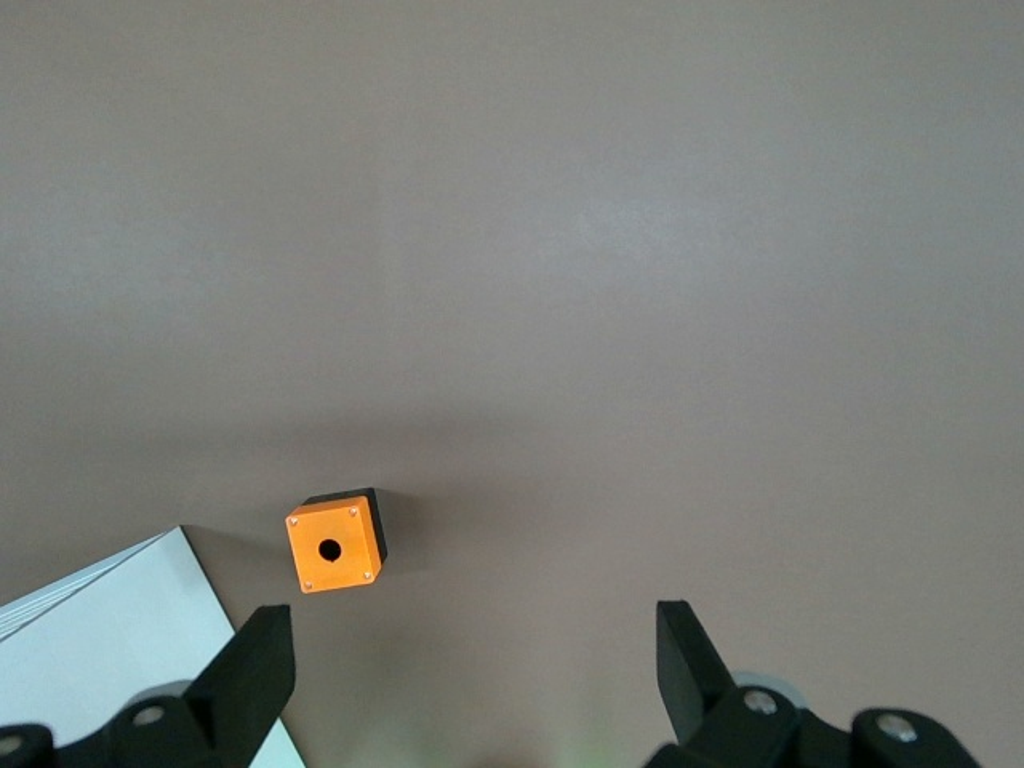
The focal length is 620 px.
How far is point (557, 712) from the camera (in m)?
0.672
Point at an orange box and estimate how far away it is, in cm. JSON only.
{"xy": [336, 535], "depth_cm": 57.9}
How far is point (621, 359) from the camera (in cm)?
62.0
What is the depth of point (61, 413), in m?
0.635
